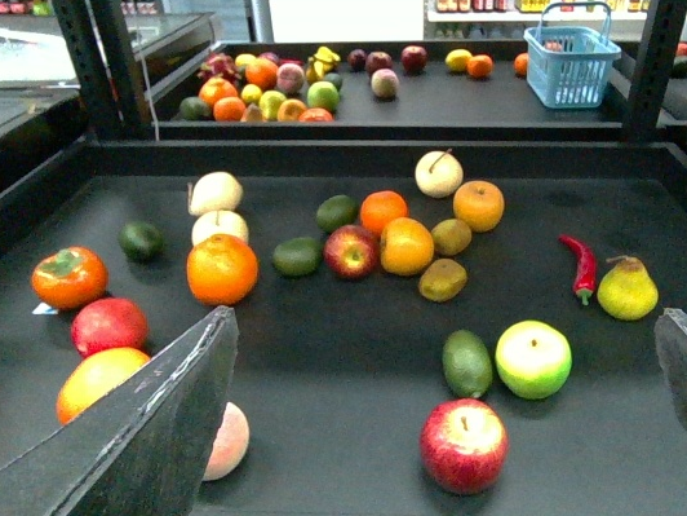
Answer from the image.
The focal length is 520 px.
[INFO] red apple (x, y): (465, 442)
